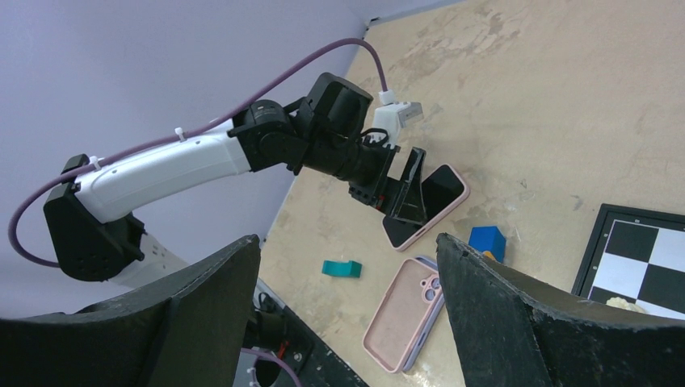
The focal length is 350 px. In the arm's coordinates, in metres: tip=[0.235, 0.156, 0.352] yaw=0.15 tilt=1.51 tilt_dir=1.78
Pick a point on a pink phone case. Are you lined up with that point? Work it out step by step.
Pink phone case: pixel (460, 199)
Where the gripper would land, going straight down: (584, 378)
Gap right in the picture ≈ -0.065 m
Gap up in the picture ≈ 0.243 m
Picture right, in the arm's axes = (cos(yaw), sin(yaw)) = (cos(0.15), sin(0.15)) = (0.989, 0.149)
Picture up, in the arm's axes = (-sin(yaw), cos(yaw)) = (-0.149, 0.989)
Move = gap right × picture right + gap up × picture up = -0.065 × (0.989, 0.149) + 0.243 × (-0.149, 0.989) = (-0.100, 0.231) m
Target = tip + move = (0.235, 0.156) + (-0.100, 0.231) = (0.135, 0.387) m
Distance to move = √((-0.100)² + 0.231²) = 0.252 m
Lined up (within 0.02 m)? 0.252 ≥ 0.02, so no
